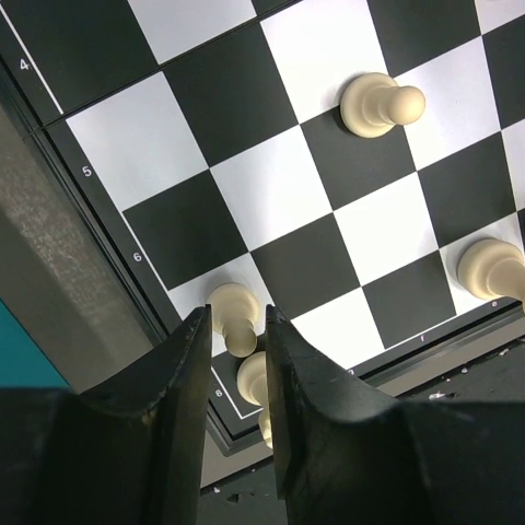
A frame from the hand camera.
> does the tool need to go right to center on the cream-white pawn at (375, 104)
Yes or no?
Yes
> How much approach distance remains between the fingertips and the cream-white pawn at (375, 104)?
Roughly 4.4 centimetres
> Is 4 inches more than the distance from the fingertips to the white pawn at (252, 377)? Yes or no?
Yes
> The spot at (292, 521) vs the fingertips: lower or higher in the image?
Lower
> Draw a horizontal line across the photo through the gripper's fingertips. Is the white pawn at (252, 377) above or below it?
Below
